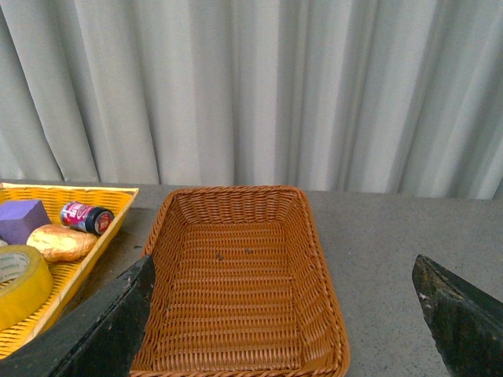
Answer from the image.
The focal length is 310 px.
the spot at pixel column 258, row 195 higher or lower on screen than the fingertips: Higher.
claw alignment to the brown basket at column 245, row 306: 0.7 in to the left; 10.2 in down.
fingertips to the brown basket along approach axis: 7.8 in.
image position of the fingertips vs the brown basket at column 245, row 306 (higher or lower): Higher.
